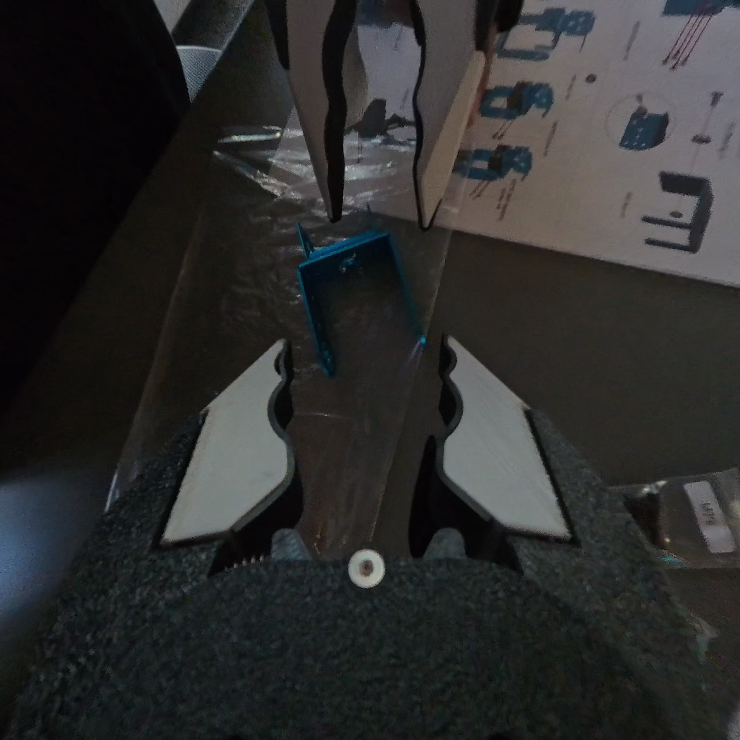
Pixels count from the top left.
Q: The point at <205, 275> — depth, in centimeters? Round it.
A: Around 21 centimeters.
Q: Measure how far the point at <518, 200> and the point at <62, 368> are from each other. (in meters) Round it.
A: Around 0.33 meters, point to point.
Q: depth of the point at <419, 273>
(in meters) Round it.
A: The depth is 0.19 meters.
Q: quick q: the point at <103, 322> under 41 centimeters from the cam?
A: yes
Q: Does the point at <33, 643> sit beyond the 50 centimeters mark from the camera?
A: no
